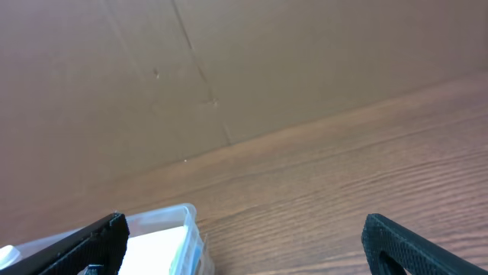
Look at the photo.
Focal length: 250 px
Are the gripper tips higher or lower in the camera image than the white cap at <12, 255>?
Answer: higher
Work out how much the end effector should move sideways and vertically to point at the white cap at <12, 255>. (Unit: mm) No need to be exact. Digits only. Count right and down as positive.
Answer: [-299, +202]
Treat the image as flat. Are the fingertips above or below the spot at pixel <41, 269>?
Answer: above
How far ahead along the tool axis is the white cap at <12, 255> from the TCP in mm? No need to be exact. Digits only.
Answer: 153
